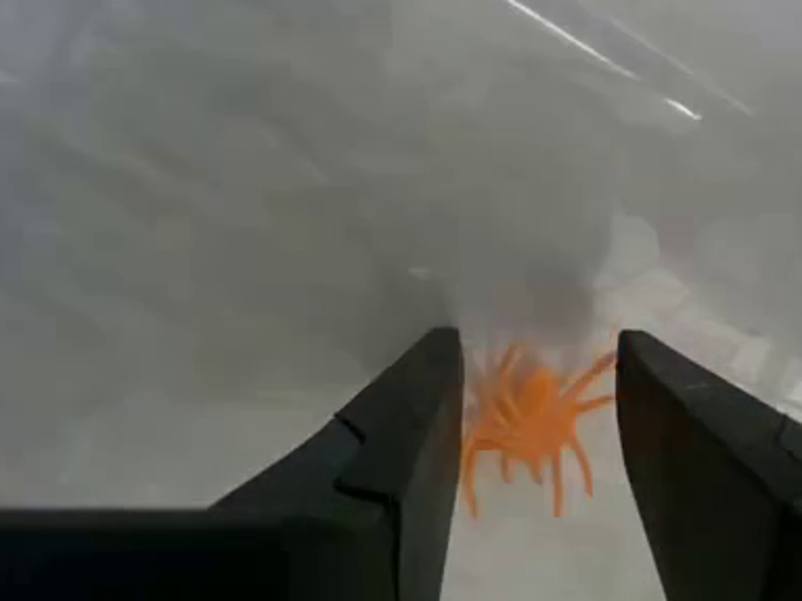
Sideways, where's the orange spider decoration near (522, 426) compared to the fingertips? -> 0.5 cm to the left
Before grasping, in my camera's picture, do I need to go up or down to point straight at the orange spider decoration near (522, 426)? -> down
